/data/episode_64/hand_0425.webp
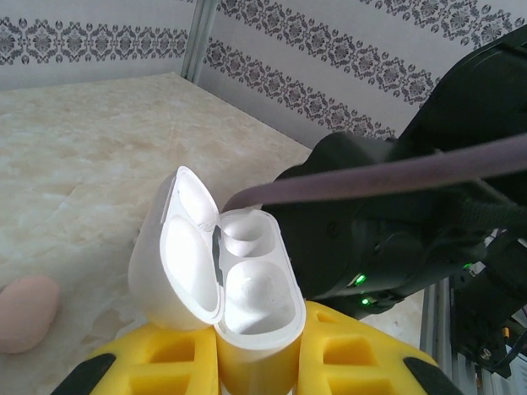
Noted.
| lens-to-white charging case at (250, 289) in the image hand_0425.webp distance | 8.3 centimetres. |
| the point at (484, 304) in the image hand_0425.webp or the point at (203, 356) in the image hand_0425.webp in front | The point at (203, 356) in the image hand_0425.webp. |
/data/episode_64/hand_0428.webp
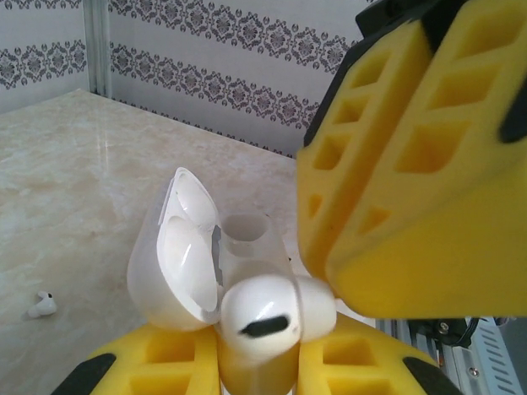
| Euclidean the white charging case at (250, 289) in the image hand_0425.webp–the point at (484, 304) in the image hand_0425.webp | 49.7 centimetres. |
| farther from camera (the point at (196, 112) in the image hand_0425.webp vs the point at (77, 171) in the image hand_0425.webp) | The point at (196, 112) in the image hand_0425.webp. |
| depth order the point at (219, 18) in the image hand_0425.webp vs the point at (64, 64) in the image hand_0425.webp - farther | The point at (219, 18) in the image hand_0425.webp. |
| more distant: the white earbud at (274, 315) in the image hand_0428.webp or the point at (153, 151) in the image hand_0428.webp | The point at (153, 151) in the image hand_0428.webp. |
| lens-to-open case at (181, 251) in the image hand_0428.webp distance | 7.4 centimetres. |
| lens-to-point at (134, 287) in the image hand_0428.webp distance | 6.5 centimetres. |
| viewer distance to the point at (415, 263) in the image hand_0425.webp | 15.1 centimetres. |
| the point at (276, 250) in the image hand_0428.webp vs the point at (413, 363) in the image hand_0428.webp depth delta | 3.7 centimetres. |
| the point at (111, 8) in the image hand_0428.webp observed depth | 73.0 centimetres. |
